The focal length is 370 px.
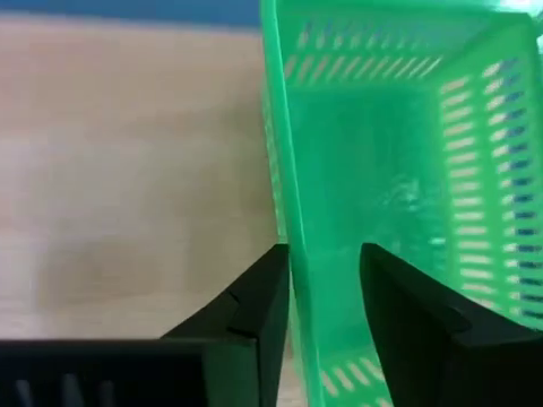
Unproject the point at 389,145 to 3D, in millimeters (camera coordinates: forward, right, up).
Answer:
(176, 58, 28)

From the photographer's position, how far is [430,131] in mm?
182

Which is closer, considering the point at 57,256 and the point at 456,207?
the point at 57,256

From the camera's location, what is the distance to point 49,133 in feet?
0.474

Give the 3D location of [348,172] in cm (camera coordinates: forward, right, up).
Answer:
(17.1, 3.6, 1.5)

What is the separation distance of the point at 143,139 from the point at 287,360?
113mm

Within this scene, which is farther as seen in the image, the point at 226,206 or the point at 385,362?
the point at 226,206

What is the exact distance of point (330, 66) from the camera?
0.156 meters

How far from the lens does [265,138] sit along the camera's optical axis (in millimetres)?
165

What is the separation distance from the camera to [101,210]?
148mm

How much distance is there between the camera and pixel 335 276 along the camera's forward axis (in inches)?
6.57

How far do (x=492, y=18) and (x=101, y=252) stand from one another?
17.9cm

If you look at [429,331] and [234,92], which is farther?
[234,92]

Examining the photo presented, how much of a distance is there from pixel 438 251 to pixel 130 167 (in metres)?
0.148

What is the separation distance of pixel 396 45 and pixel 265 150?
0.071 metres

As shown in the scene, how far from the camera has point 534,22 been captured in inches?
5.43

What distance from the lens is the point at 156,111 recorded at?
0.155 m
